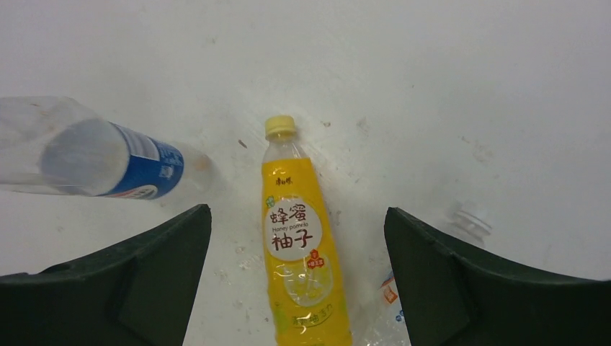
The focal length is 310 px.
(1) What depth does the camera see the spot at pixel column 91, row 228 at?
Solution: Close to 0.350 meters.
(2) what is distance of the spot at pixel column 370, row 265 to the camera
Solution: 0.315 meters from the camera.
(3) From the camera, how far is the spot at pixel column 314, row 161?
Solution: Somewhere near 0.329 meters.
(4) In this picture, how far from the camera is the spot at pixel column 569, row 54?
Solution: Looks like 0.310 meters.
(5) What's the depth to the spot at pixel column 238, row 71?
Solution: Looks like 0.346 meters.
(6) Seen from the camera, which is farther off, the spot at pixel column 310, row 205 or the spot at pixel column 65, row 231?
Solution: That's the spot at pixel column 65, row 231.
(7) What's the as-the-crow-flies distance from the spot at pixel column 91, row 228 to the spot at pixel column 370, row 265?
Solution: Just about 0.312 meters.
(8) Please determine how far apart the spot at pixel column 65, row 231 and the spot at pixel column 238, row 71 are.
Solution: About 0.268 meters, straight-line.
